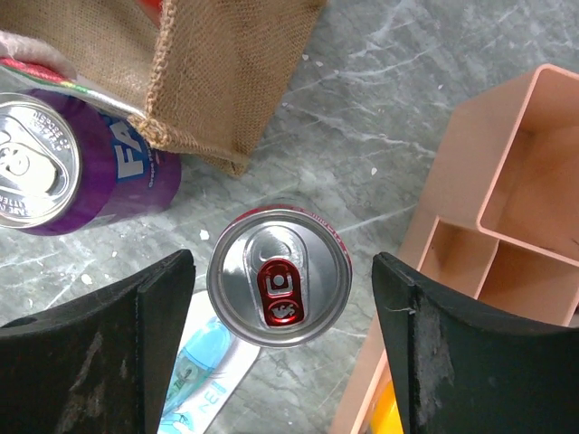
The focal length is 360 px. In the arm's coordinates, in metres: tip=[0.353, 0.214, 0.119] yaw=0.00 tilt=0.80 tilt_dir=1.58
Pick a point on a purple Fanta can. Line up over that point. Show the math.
Purple Fanta can: at (79, 169)
Where the gripper would land: (288, 254)
Error right in the picture ≈ -0.085 m
Error up in the picture ≈ 0.034 m
Picture right, in the arm's axes = (cos(yaw), sin(yaw)) = (cos(0.00), sin(0.00)) = (1.000, 0.000)
Picture up, in the arm's axes = (-sin(yaw), cos(yaw)) = (0.000, 1.000)
Move = error right × picture right + error up × picture up = -0.085 × (1.000, 0.000) + 0.034 × (0.000, 1.000) = (-0.085, 0.034) m
New position = tip + move = (0.353, 0.214) + (-0.085, 0.034) = (0.268, 0.248) m
Length of the move = √((-0.085)² + 0.034²) = 0.092 m
Lined up already (within 0.02 m)? 0.092 ≥ 0.02, so no
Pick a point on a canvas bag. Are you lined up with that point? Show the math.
Canvas bag: at (208, 76)
Where the gripper would land: (288, 254)
Error right in the picture ≈ -0.031 m
Error up in the picture ≈ 0.069 m
Picture right, in the arm's axes = (cos(yaw), sin(yaw)) = (cos(0.00), sin(0.00)) = (1.000, 0.000)
Picture up, in the arm's axes = (-sin(yaw), cos(yaw)) = (0.000, 1.000)
Move = error right × picture right + error up × picture up = -0.031 × (1.000, 0.000) + 0.069 × (0.000, 1.000) = (-0.031, 0.069) m
New position = tip + move = (0.353, 0.214) + (-0.031, 0.069) = (0.322, 0.283) m
Length of the move = √((-0.031)² + 0.069²) = 0.076 m
Lined up (within 0.02 m)? 0.076 ≥ 0.02, so no
